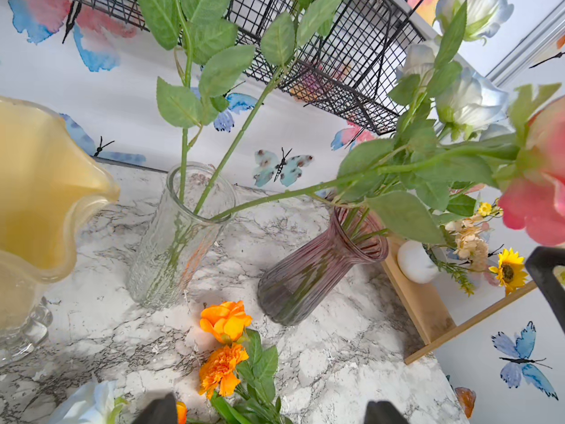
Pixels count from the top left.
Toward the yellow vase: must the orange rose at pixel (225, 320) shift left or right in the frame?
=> left
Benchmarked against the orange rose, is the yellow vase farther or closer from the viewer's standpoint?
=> closer
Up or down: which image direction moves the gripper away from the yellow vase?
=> down
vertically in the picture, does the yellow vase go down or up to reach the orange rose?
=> down
